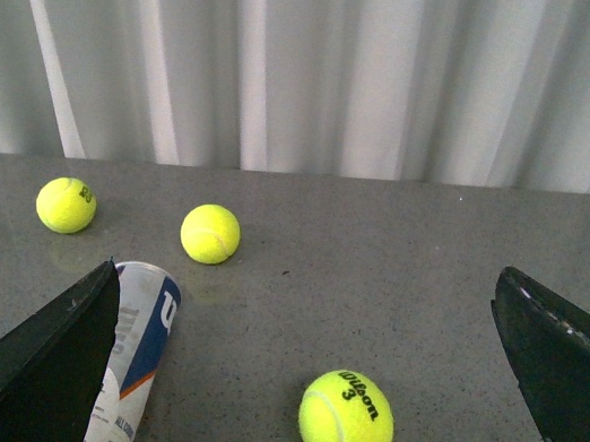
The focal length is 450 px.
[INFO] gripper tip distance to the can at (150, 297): 32.2 centimeters
